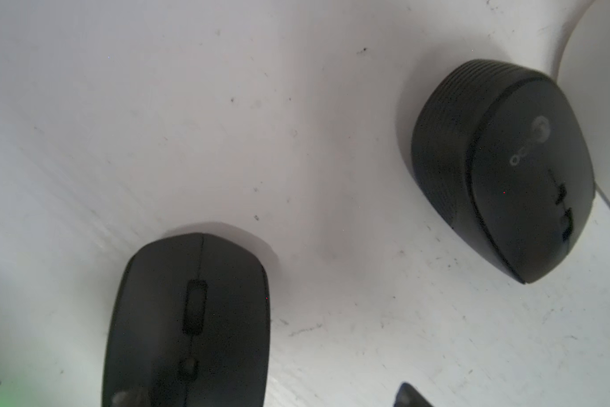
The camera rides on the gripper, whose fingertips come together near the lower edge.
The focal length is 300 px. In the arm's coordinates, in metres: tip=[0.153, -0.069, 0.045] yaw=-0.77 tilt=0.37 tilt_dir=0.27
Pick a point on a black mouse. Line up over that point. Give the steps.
Black mouse: pixel (190, 330)
Going straight down, the gripper lands at: (261, 370)
Offset right in the picture ≈ -0.024 m
Offset up in the picture ≈ 0.017 m
Picture right, in the arm's axes = (cos(yaw), sin(yaw)) = (cos(-0.77), sin(-0.77)) = (0.718, -0.696)
Picture up, in the arm's axes = (-sin(yaw), cos(yaw)) = (0.696, 0.718)
Move = offset right × picture right + offset up × picture up = -0.024 × (0.718, -0.696) + 0.017 × (0.696, 0.718) = (-0.005, 0.029) m
Goal = tip + move = (0.153, -0.069) + (-0.005, 0.029) = (0.148, -0.040) m
Distance to move = √((-0.005)² + 0.029²) = 0.029 m
Lined up before the move (within 0.02 m)? 0.029 ≥ 0.02, so no
